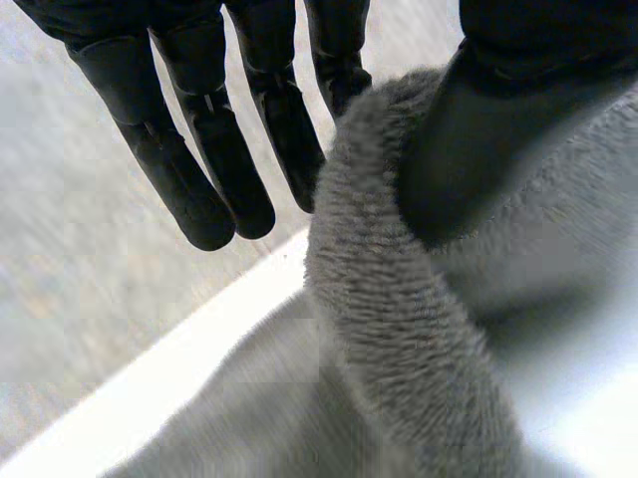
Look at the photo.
**Question:** At what distance from the camera does pixel x=229, y=314 appear?
**Answer:** The camera is separated from pixel x=229, y=314 by 53.3 cm.

**Question:** Pixel x=427, y=24 is how far from the camera?
**Answer:** Pixel x=427, y=24 is at a depth of 84.1 cm.

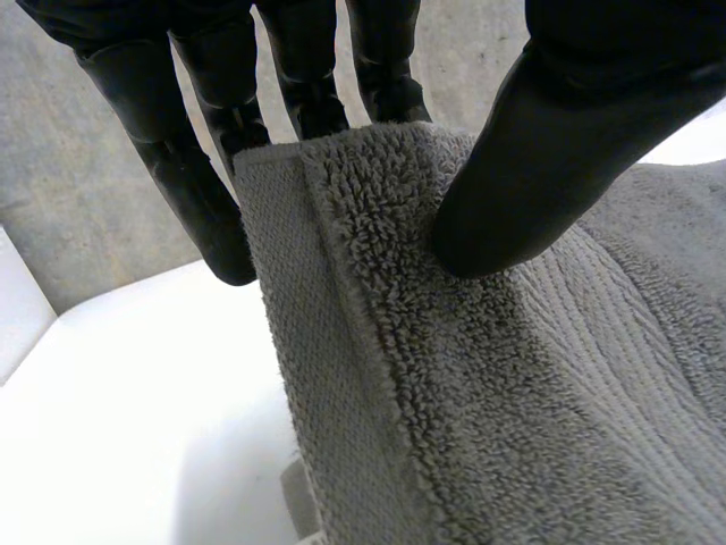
**Question:** At what distance from the camera does pixel x=193, y=295 appear?
**Answer:** The camera is separated from pixel x=193, y=295 by 50.9 cm.

**Question:** Pixel x=161, y=488 is how far from the camera?
**Answer:** Pixel x=161, y=488 is at a depth of 27.3 cm.

